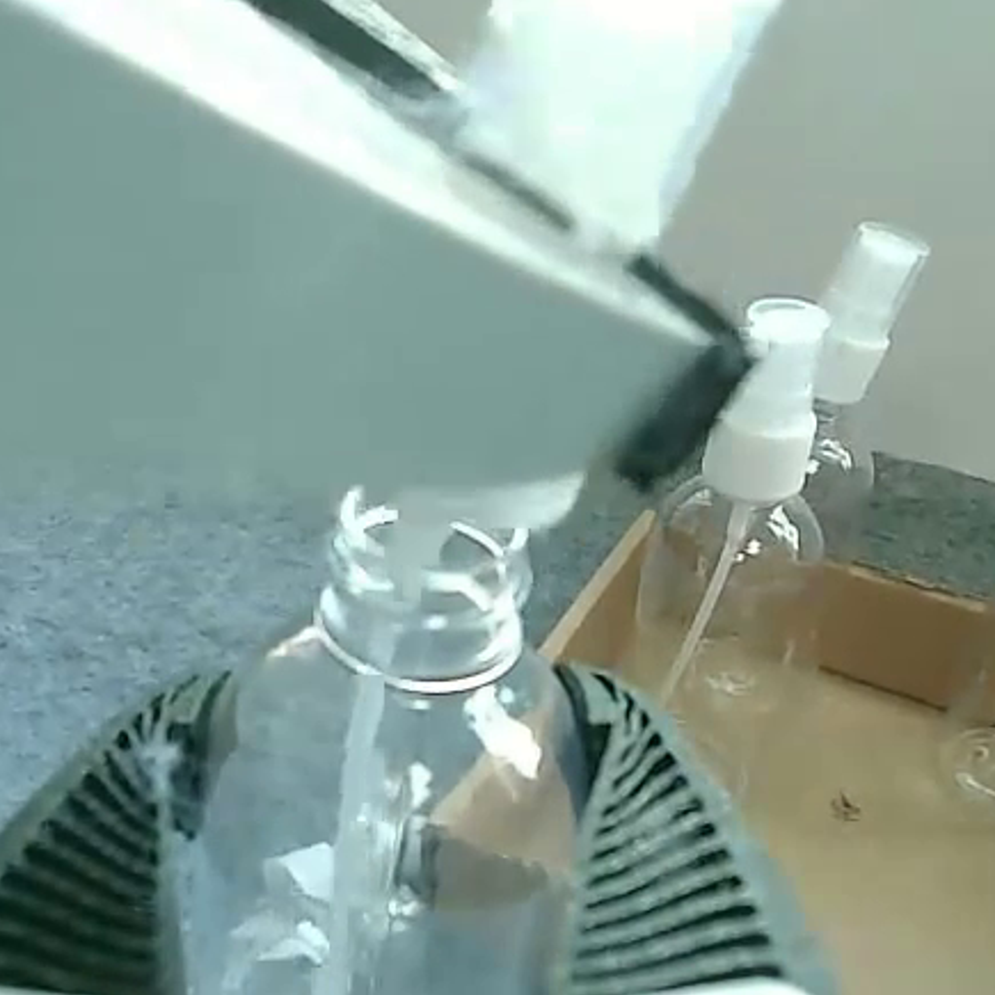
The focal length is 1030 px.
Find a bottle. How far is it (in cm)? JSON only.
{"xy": [735, 547], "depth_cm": 23.9}
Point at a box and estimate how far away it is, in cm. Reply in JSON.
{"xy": [968, 927], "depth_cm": 25.0}
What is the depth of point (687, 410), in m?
0.07
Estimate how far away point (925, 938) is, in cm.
24.8
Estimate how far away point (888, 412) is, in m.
0.44
